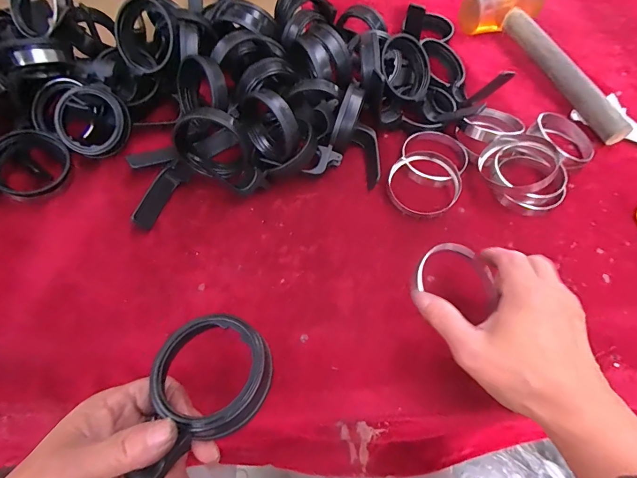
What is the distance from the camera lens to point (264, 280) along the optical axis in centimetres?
34.0

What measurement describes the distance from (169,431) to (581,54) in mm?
668

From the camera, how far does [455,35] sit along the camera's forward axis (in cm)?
54.1

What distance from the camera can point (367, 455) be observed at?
0.380 metres

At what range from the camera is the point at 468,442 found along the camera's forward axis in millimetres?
396

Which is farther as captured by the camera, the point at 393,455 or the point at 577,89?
the point at 577,89

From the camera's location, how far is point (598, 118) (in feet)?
1.435

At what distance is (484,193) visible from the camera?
397 mm

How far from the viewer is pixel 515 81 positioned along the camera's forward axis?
0.501 metres

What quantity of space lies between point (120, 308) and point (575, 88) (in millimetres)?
562

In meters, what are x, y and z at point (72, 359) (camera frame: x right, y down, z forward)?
(-0.208, 0.101, 0.306)

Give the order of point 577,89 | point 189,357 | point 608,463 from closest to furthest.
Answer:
point 608,463, point 189,357, point 577,89

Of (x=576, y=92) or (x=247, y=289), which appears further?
(x=576, y=92)

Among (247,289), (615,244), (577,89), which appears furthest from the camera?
(577,89)

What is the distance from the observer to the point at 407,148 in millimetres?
415

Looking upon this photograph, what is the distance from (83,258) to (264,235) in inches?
6.89

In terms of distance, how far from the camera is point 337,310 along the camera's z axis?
327 millimetres

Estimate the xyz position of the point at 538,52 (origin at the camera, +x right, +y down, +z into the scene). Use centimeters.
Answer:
(28.7, -24.4, 49.3)

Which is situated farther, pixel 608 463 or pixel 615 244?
pixel 615 244

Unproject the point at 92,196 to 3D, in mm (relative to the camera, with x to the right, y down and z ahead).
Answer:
(-240, -44, 385)

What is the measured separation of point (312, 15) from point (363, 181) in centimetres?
22.6

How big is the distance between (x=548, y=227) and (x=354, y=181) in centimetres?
20.2

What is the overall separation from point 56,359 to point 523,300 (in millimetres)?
364
